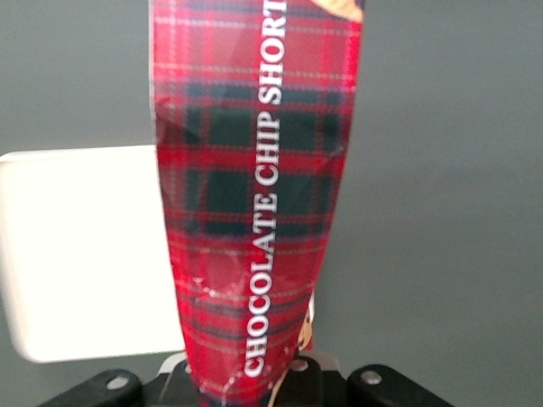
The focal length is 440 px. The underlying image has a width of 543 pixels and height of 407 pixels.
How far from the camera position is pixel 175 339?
0.531 m

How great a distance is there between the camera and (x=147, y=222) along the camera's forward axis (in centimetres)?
49.2

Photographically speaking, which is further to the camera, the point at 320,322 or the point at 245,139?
the point at 320,322

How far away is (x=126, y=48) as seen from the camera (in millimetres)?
452

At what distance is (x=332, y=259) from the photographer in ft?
1.705

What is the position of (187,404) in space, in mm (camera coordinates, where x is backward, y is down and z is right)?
(-98, 44, -18)

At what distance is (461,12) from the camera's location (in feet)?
1.503

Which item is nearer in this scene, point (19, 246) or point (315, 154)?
point (315, 154)

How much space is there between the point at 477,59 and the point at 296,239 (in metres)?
0.482

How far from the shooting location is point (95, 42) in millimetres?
450

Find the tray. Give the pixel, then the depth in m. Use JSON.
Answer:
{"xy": [80, 247], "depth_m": 0.496}

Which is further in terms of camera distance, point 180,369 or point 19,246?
point 19,246

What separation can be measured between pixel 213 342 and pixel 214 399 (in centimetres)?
1.3

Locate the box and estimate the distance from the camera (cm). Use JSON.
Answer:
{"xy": [254, 192], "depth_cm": 7.5}

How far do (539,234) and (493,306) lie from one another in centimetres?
10.7

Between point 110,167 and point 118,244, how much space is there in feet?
0.289

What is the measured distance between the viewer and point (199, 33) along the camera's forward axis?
0.226ft

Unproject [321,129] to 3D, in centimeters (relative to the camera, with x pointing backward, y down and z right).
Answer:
(-7.4, -1.3, 0.9)

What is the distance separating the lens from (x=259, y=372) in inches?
3.42
